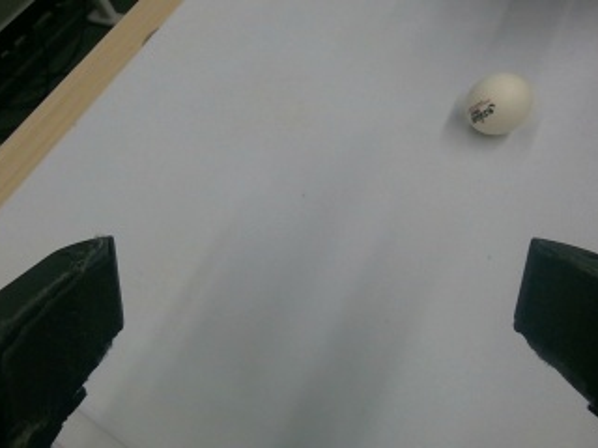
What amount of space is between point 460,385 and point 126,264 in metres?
0.234

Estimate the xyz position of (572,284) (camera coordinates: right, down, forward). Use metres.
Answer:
(0.048, 0.011, 0.072)

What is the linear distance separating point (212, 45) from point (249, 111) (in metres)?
0.112

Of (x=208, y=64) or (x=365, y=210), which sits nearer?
(x=365, y=210)

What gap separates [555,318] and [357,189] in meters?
0.218

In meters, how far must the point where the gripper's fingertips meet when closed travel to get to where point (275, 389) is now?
0.148

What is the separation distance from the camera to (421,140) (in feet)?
0.981

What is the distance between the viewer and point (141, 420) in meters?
0.235

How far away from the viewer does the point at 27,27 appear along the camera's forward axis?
1.808 metres

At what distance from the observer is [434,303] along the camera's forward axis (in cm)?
24.0

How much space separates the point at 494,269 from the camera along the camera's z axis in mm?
244

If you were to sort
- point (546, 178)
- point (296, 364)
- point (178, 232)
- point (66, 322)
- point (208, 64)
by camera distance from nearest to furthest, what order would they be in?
point (66, 322), point (296, 364), point (546, 178), point (178, 232), point (208, 64)

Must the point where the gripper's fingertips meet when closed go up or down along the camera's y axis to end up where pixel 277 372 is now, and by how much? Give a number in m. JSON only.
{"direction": "down", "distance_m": 0.079}

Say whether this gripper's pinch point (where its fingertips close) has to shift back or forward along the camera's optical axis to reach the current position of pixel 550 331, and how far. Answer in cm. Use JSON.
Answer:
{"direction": "back", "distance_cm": 3.8}

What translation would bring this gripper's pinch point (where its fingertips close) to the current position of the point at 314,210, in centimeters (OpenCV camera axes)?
(0.6, -1.7, 17.4)

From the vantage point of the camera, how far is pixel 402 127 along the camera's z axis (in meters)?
0.309

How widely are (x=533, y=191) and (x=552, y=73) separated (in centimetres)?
10.8

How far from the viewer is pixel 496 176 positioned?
0.273 meters

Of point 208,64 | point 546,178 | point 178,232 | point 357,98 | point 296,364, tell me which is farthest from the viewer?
point 208,64

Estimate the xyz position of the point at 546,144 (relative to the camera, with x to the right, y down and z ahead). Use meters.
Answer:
(0.166, -0.053, 0.278)

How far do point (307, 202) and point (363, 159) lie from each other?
0.053m

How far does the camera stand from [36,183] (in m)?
0.356

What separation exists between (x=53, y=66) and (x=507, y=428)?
2.022 metres

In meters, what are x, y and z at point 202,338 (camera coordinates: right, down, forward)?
(-0.061, 0.073, 0.255)

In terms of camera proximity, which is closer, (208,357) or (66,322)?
(66,322)

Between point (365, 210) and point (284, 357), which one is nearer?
point (284, 357)

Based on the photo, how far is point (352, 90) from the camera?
0.338 m
